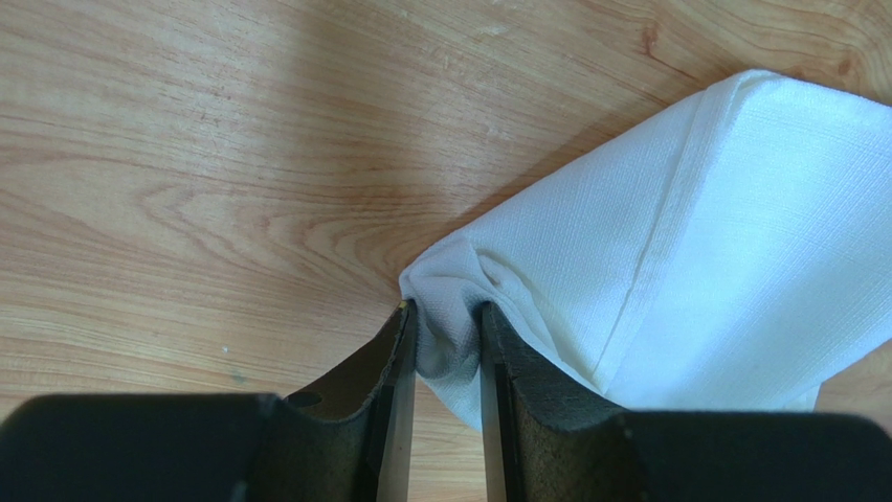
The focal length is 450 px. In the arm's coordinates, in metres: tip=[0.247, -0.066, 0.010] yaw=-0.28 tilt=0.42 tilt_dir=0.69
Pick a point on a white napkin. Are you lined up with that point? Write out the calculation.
White napkin: at (683, 266)
Where the gripper would land: (449, 310)
Error right in the image ≈ 0.096 m
Error up in the image ≈ -0.001 m
Image right, in the arm's axes = (cos(yaw), sin(yaw)) = (cos(-0.28), sin(-0.28)) = (0.961, -0.276)
Image up, in the arm's axes = (-sin(yaw), cos(yaw)) = (0.276, 0.961)
Move = error right × image right + error up × image up = 0.096 × (0.961, -0.276) + (-0.001) × (0.276, 0.961) = (0.092, -0.027) m
Goal = tip + move = (0.247, -0.066) + (0.092, -0.027) = (0.339, -0.093) m
Distance to move = √(0.092² + (-0.027)²) = 0.096 m
Lined up (within 0.02 m)? 0.096 ≥ 0.02, so no
